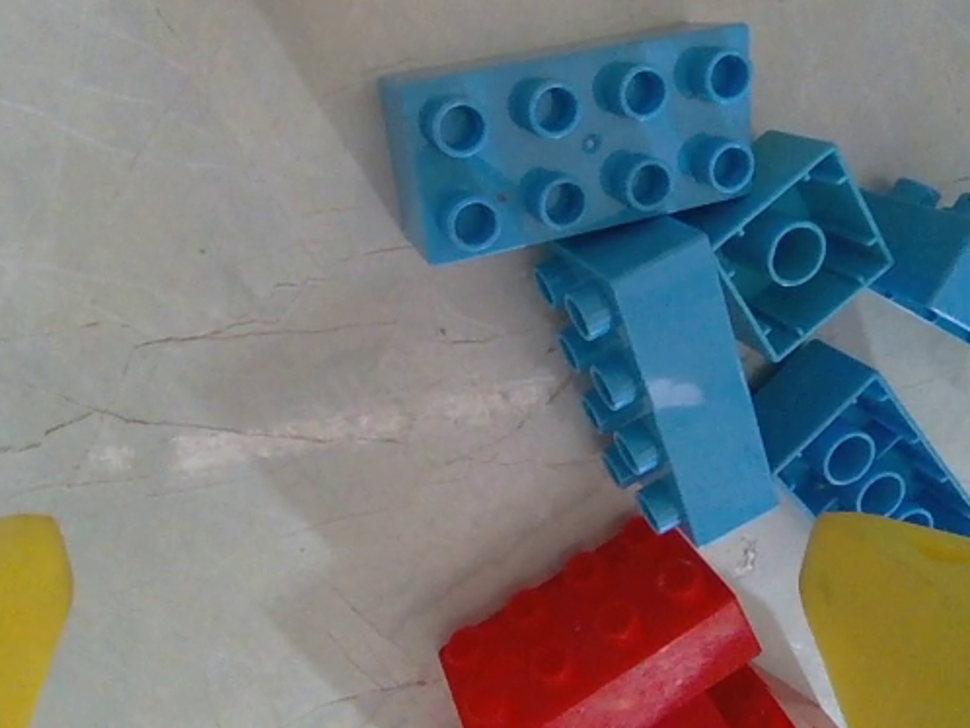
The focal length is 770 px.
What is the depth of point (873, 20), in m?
0.160
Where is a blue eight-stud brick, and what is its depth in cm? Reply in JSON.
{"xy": [577, 168], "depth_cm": 13.3}
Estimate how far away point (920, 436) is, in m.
0.166
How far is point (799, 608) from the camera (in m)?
0.209
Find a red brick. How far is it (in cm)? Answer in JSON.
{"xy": [606, 643], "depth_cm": 16.0}
